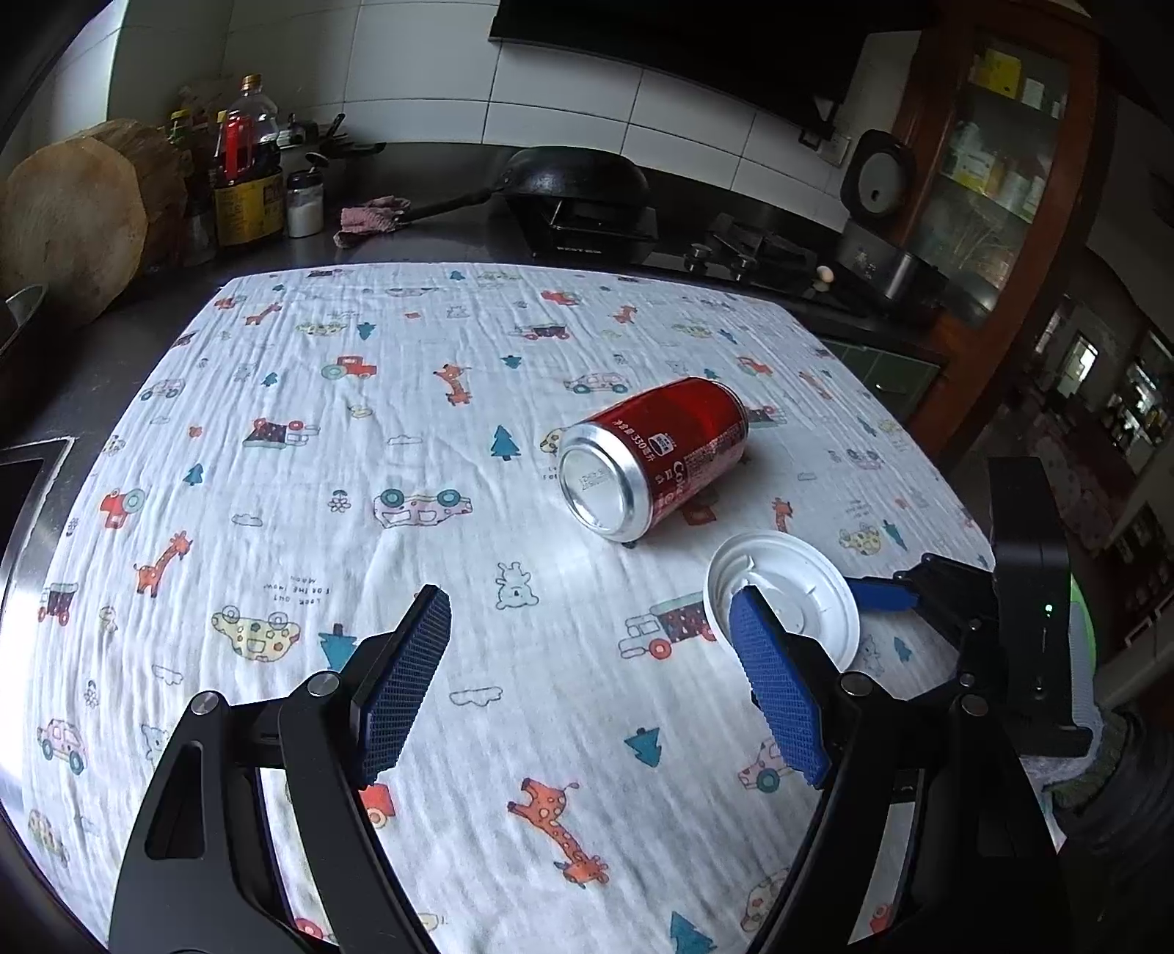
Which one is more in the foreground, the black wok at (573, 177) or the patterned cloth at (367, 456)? The patterned cloth is the nearer one.
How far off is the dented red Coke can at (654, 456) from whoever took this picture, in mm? Approximately 208 mm.
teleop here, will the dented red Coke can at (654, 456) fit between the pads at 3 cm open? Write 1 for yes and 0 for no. 0
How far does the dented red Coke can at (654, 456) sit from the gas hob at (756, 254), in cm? Best guess: 83.2 cm.
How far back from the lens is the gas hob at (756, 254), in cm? Roughly 82.8 cm from the viewpoint.
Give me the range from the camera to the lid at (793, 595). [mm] The camera is 236 mm from the lid at (793, 595).
